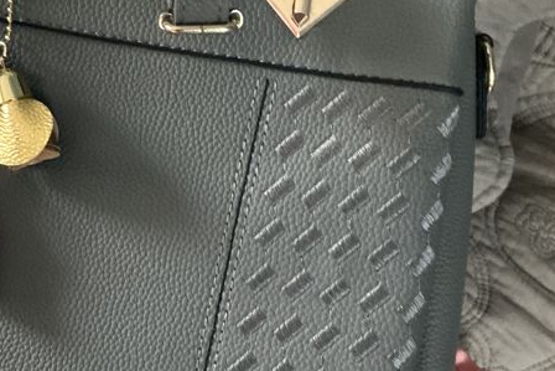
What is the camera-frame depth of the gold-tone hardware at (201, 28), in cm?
44.3
